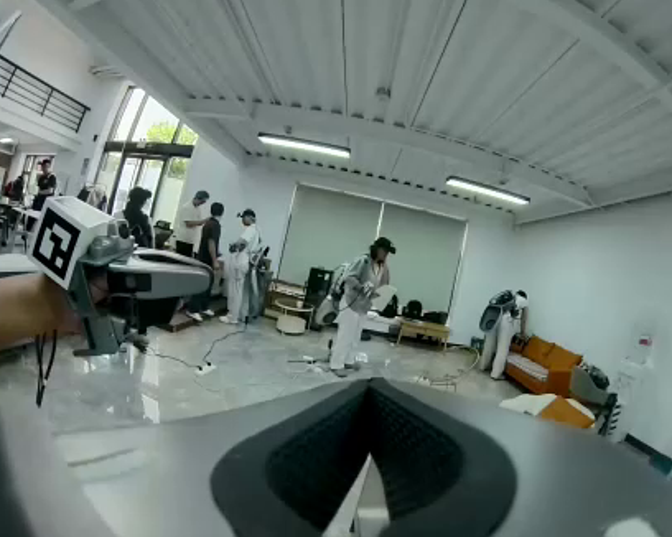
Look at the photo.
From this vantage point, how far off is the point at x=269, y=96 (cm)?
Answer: Around 261.9 centimetres.
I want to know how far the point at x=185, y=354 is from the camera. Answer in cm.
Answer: Maybe 257.0 centimetres.
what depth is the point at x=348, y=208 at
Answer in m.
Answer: 5.089 metres, roughly.
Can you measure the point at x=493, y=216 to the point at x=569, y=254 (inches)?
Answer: approx 76.8 inches
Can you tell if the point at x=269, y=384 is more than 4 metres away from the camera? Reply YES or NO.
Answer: NO.
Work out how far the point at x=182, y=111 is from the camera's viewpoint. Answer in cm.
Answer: 287.1 centimetres, roughly.
